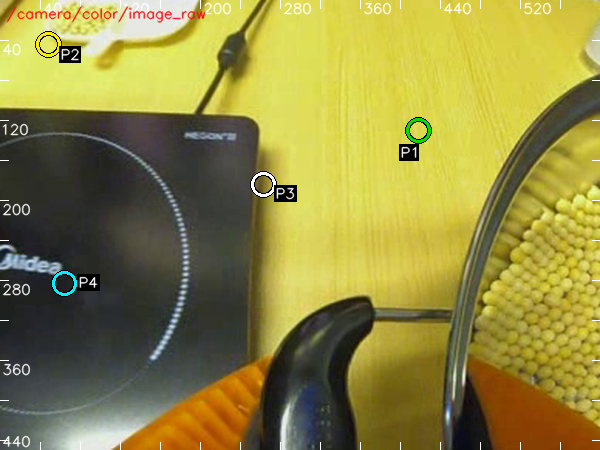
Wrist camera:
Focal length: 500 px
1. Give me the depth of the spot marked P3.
roughly 35.7 cm
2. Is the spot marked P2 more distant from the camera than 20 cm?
yes
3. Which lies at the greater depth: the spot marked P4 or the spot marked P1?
the spot marked P1
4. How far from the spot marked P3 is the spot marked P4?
roughly 16.4 cm
